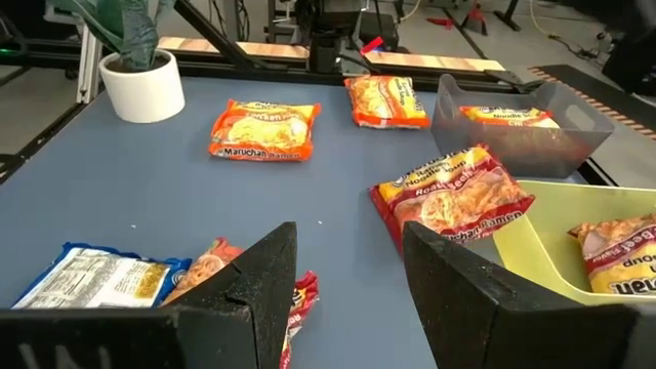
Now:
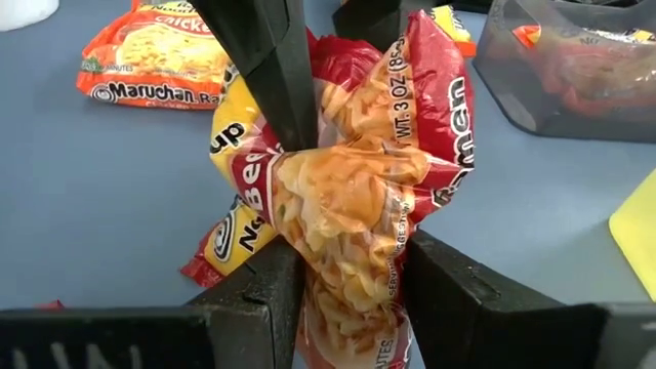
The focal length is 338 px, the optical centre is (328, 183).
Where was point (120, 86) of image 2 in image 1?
[229, 149]
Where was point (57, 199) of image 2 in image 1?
[206, 203]
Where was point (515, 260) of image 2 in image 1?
hidden
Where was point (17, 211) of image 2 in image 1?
[191, 208]
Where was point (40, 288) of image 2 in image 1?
[207, 238]
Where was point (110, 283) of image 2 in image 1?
[235, 237]
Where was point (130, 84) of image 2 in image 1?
[234, 148]
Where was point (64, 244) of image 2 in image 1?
[213, 222]
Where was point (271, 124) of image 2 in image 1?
moved
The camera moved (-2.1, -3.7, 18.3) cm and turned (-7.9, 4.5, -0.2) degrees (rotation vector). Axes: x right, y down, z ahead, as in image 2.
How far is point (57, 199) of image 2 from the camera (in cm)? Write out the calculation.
In image 1: (206, 203)
Lens distortion: small
Corrected for the turn = (206, 203) rotated by (7.9, -4.5, 0.2) degrees = (175, 156)
Disparity in x = 175 - 57 = 118 px
Pixels from centre = 175 - 328 = -153 px
Depth = (focal length * move right - pixels from centre * move ahead) / disparity = (338 * (-2.1) - (-153) * 18.3) / 118 = (-709.8 - (-2799.9)) / 118 = 2090.1 / 118 = 17.7 cm
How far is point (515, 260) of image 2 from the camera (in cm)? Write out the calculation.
In image 1: hidden, so can't triangulate
Depth by eye ≈ 18.5 cm
